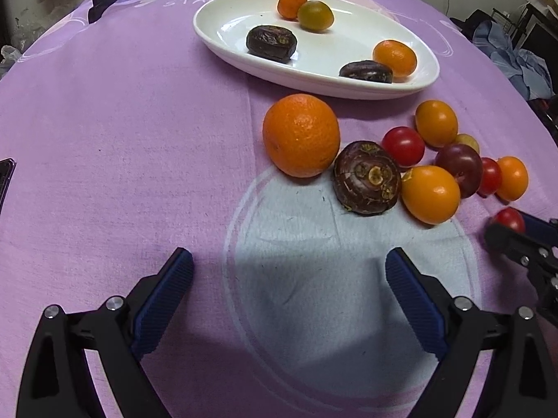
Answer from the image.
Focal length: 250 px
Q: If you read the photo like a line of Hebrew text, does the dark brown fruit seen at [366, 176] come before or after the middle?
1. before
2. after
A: 1.
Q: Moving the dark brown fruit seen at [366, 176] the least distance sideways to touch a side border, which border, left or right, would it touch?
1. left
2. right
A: 2.
